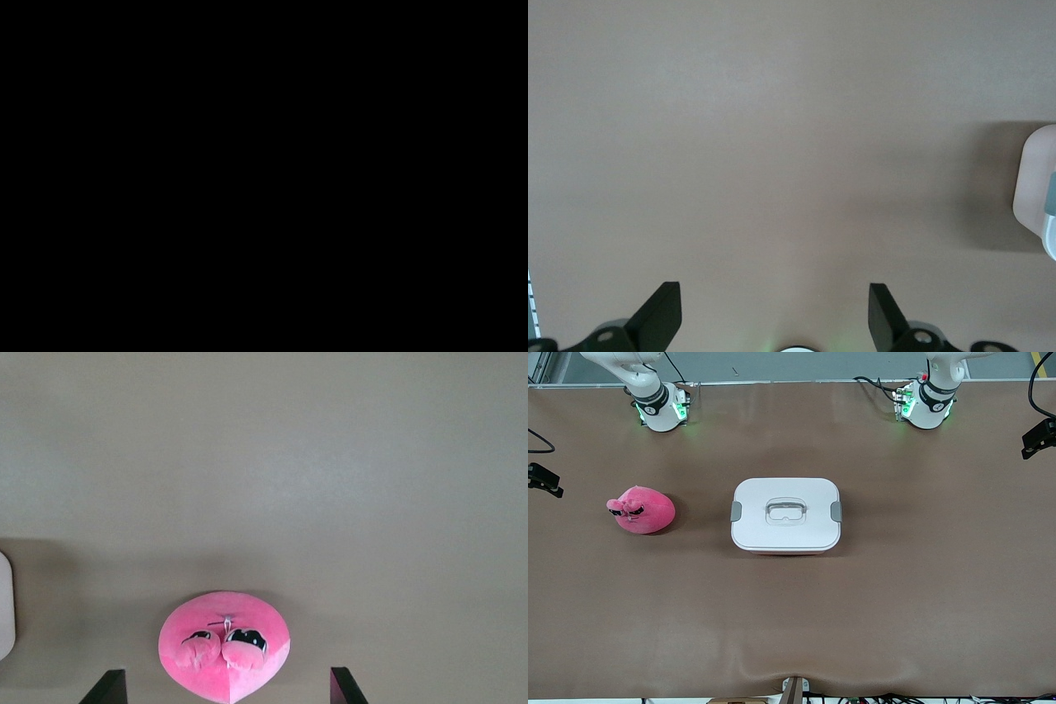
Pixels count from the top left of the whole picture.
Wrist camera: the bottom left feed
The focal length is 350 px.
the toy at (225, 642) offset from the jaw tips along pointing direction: 24.2 cm
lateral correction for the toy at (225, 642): Left
